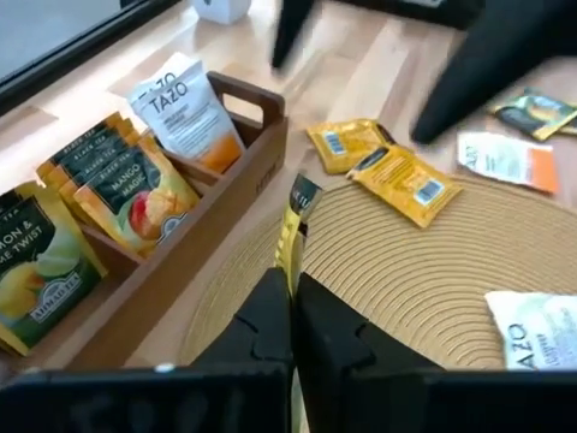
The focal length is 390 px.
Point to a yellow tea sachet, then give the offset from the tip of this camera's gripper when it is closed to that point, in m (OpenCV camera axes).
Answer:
(290,229), offset (-0.001, -0.016, 0.007)

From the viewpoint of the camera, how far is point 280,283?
0.096 metres

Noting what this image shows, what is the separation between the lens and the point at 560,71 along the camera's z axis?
48.3 centimetres

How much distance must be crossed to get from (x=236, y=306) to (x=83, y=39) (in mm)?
360

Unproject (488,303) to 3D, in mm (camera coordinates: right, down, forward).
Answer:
(130, 57, 263)

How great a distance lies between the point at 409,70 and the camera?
45.9 centimetres

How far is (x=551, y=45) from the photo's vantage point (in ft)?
0.272

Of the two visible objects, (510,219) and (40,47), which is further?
(40,47)

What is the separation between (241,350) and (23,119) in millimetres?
387

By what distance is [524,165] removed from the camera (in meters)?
0.357

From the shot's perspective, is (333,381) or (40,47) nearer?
(333,381)

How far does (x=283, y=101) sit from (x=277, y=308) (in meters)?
0.235

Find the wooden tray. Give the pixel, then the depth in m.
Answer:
(230,197), 0.260 m

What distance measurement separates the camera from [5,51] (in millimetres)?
2003

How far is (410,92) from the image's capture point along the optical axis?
430mm

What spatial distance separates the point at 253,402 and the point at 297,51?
483 millimetres

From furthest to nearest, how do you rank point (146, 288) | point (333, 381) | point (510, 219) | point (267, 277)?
point (510, 219), point (146, 288), point (267, 277), point (333, 381)

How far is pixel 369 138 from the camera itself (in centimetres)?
36.2

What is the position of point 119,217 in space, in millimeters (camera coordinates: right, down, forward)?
(-101, 0, 226)
